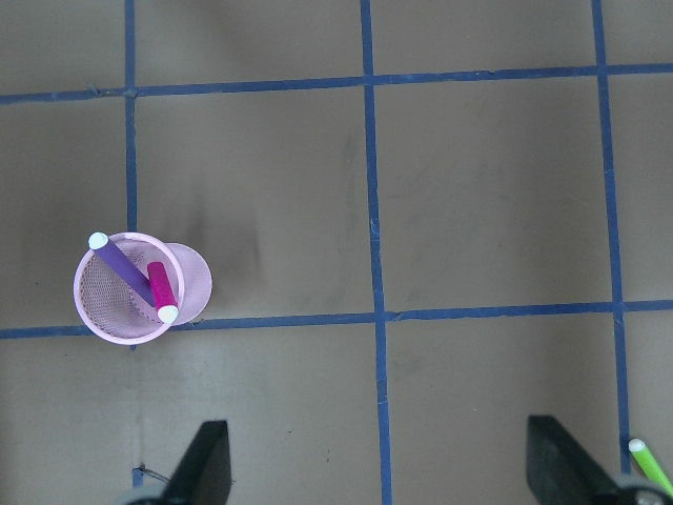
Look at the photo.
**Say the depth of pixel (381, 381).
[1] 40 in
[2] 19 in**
2

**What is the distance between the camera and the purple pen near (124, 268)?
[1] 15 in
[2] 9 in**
1

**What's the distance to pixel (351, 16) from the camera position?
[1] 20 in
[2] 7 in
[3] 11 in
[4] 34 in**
1

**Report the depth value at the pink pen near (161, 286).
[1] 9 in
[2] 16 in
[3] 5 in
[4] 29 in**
2

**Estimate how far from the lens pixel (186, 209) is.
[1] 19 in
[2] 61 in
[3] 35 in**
1

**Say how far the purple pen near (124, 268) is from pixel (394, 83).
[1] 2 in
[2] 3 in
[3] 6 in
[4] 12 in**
4

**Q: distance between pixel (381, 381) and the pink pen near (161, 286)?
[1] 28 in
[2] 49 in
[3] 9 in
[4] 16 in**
3

